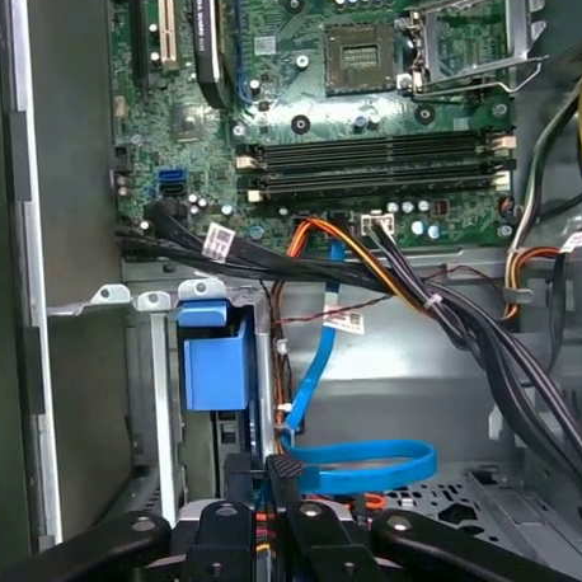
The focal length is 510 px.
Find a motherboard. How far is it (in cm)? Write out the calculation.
Location: (276, 104)
Edges: (113, 111), (512, 111)
Size in pixels = 512 − 113 = 399 px
Real size ≈ 24.6 cm
Distance from the camera = focal length × real size / size in pixels = 510 × 24.6 / 399 = 31.4 cm
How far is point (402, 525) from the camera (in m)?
0.107
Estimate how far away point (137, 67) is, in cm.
31.8
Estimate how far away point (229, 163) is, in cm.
32.1
